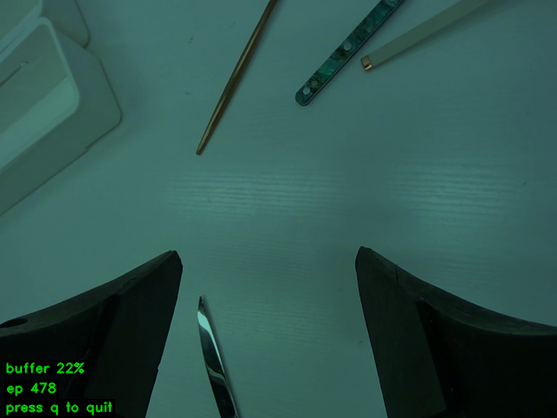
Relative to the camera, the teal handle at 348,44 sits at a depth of 264 millimeters.
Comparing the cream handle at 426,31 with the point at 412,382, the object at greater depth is the cream handle at 426,31.
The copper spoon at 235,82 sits 302 millimeters from the camera.
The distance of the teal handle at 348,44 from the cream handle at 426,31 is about 56 millimeters.
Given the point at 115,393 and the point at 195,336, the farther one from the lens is the point at 195,336.
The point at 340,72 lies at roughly 276 millimeters from the camera.
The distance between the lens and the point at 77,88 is 283 millimeters.
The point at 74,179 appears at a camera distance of 367 millimeters.
